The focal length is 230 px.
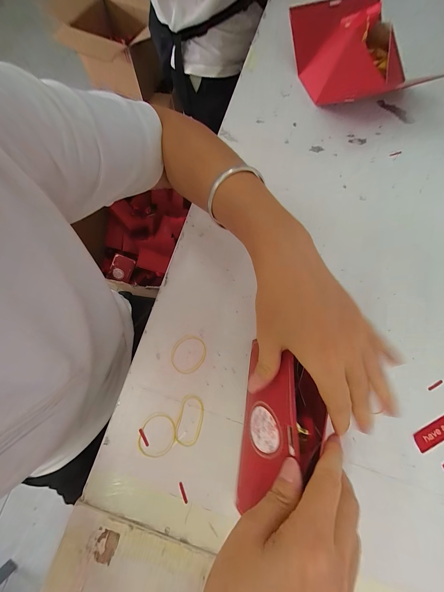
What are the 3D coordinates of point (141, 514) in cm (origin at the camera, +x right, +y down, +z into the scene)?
(-7.9, 21.5, 22.0)

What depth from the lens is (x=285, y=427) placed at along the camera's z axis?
0.556ft

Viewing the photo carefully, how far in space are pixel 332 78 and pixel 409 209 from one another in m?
0.254

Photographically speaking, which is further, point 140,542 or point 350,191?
point 350,191

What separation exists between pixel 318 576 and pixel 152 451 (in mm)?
176

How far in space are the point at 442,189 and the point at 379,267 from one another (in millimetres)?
153

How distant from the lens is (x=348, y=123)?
0.336m

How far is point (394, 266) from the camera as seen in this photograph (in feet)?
0.960

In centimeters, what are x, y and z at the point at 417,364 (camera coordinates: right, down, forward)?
(21.9, 7.8, 25.3)

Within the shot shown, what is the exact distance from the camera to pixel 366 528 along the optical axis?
0.212m

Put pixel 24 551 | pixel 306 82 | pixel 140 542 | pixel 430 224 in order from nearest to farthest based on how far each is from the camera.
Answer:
pixel 140 542 < pixel 430 224 < pixel 306 82 < pixel 24 551

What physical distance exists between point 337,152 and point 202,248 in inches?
9.85

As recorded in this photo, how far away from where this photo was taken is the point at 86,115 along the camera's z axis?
17.9 cm

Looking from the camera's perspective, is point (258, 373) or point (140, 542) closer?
point (258, 373)

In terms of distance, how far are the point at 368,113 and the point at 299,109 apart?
102mm

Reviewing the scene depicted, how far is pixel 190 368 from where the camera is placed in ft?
0.843

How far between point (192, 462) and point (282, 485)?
11.9cm

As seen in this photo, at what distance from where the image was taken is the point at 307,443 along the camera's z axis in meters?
0.193

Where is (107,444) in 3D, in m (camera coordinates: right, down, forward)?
(-0.122, 0.157, 0.237)

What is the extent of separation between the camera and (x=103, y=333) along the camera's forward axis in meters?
0.291

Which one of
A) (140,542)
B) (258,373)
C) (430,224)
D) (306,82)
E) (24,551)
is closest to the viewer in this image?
(258,373)

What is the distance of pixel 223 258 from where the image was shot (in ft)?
0.948

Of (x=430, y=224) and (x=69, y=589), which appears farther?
(x=430, y=224)
